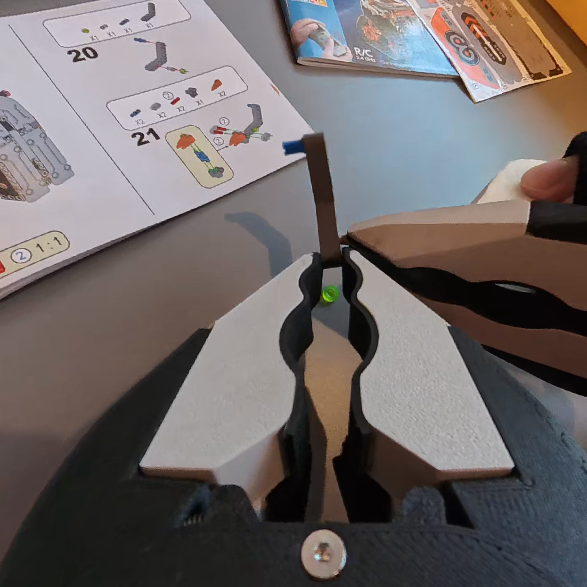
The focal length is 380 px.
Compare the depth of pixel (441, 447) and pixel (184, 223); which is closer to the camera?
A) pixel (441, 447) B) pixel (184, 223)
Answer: A
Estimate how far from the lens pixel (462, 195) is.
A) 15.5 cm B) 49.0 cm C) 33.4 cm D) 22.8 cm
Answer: D
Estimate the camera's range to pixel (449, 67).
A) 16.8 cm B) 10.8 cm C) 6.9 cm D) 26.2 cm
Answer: D
